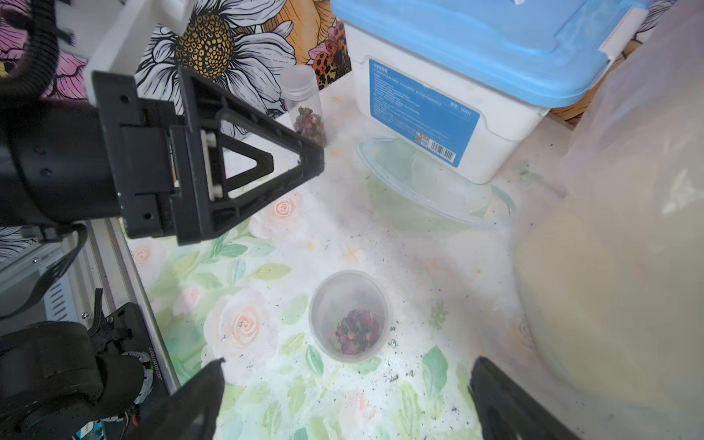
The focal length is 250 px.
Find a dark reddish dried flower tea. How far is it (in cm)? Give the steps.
Location: (358, 332)
Opposite edges: (340, 343), (376, 319)
Span in the image = sqrt((376 - 340)^2 + (343 - 319)^2) = 43 px
Physical span: about 5.4 cm
Distance from the camera = focal length * physical span / span in the image = 250 * 5.4 / 43 = 31.4 cm
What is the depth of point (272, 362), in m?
0.313
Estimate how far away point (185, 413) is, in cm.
7.1
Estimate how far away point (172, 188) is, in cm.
11.3
